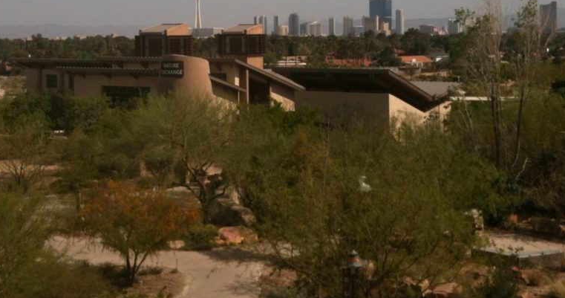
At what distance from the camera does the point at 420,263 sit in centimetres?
1566

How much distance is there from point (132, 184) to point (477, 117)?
1703 centimetres

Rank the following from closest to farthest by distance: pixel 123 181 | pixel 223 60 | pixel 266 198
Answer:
pixel 266 198
pixel 123 181
pixel 223 60

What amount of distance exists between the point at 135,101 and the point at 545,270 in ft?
85.2

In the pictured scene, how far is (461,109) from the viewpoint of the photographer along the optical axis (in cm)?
3341

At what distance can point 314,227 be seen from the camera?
1577cm

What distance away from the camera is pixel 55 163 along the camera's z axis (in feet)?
129

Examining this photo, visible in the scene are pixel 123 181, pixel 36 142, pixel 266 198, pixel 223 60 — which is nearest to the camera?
pixel 266 198

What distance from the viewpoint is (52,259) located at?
17.3 metres

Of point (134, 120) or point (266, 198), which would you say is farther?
point (134, 120)

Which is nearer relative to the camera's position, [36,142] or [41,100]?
[36,142]

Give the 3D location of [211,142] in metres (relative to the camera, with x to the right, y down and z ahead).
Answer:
(-2.63, -0.25, 29.14)

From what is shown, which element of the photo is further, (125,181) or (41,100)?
(41,100)

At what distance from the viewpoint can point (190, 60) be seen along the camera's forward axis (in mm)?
37654

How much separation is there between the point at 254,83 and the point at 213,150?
17548 mm

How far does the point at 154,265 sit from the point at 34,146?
1541cm

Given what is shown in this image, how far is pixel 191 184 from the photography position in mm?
32763

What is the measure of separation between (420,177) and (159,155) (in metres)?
13.6

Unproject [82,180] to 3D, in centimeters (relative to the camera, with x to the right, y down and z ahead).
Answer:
(-851, 136, 3333)

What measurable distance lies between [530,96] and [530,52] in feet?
10.1

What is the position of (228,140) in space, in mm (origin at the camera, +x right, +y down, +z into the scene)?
(-2024, -333, 29491)

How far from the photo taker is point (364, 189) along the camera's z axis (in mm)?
15553

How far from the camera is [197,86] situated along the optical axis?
37.6 m
